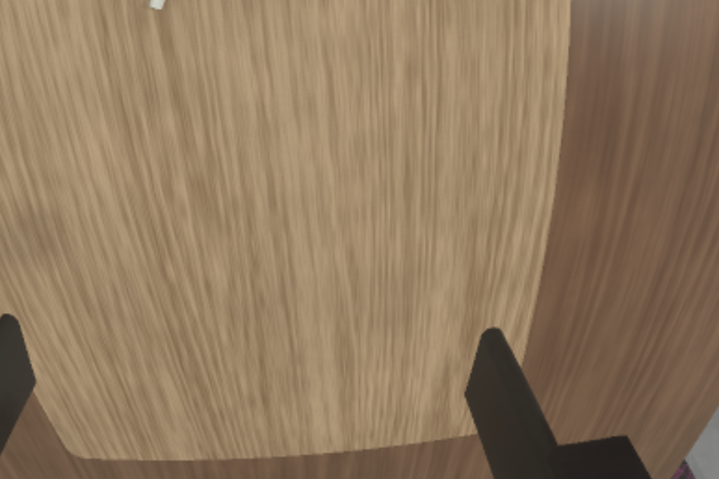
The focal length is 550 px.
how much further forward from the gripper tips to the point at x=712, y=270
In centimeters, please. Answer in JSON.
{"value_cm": 15.0}
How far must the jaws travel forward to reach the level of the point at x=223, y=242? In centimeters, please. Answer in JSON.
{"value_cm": 14.1}
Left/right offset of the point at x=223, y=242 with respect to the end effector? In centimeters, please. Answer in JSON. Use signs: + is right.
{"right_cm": -2.0}
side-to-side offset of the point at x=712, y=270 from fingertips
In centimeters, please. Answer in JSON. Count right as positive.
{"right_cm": 28.9}
